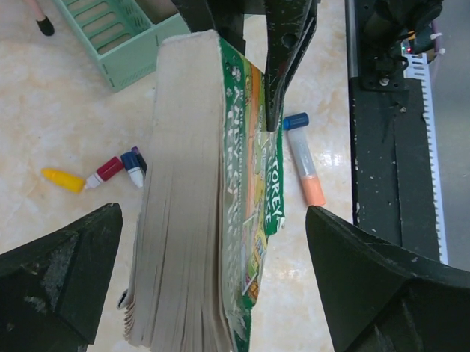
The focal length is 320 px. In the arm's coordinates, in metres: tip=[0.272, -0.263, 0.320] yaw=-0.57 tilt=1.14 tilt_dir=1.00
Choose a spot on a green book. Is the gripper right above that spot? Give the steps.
Green book: at (211, 215)
Where the gripper would land: (211, 214)
Offset right in the image ≈ -0.001 m
Offset up in the image ≈ -0.006 m
Image right, in the arm's axes = (cos(yaw), sin(yaw)) = (cos(-0.57), sin(-0.57)) = (0.842, -0.540)
Image up, in the arm's axes = (-sin(yaw), cos(yaw)) = (0.540, 0.842)
Move = offset right × image right + offset up × image up = -0.001 × (0.842, -0.540) + (-0.006) × (0.540, 0.842) = (-0.004, -0.005) m
Goal = tip + move = (0.272, -0.263) + (-0.004, -0.005) = (0.268, -0.268) m
Distance to move = √((-0.004)² + (-0.005)²) = 0.006 m
Lined up (within 0.02 m)? 0.006 < 0.02, so yes
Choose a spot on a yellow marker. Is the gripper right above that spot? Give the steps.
Yellow marker: at (61, 178)
Where the gripper would land: (211, 214)
Offset right in the image ≈ -0.200 m
Offset up in the image ≈ 0.086 m
Image right, in the arm's axes = (cos(yaw), sin(yaw)) = (cos(-0.57), sin(-0.57)) = (0.842, -0.540)
Image up, in the arm's axes = (-sin(yaw), cos(yaw)) = (0.540, 0.842)
Move = offset right × image right + offset up × image up = -0.200 × (0.842, -0.540) + 0.086 × (0.540, 0.842) = (-0.122, 0.180) m
Goal = tip + move = (0.272, -0.263) + (-0.122, 0.180) = (0.150, -0.083) m
Distance to move = √((-0.122)² + 0.180²) = 0.217 m
Lined up (within 0.02 m)? 0.217 ≥ 0.02, so no
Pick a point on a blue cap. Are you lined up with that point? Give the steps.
Blue cap: at (297, 120)
Where the gripper would land: (211, 214)
Offset right in the image ≈ 0.128 m
Offset up in the image ≈ 0.178 m
Image right, in the arm's axes = (cos(yaw), sin(yaw)) = (cos(-0.57), sin(-0.57)) = (0.842, -0.540)
Image up, in the arm's axes = (-sin(yaw), cos(yaw)) = (0.540, 0.842)
Move = offset right × image right + offset up × image up = 0.128 × (0.842, -0.540) + 0.178 × (0.540, 0.842) = (0.204, 0.081) m
Goal = tip + move = (0.272, -0.263) + (0.204, 0.081) = (0.476, -0.182) m
Distance to move = √(0.204² + 0.081²) = 0.219 m
Lined up (within 0.02 m)? 0.219 ≥ 0.02, so no
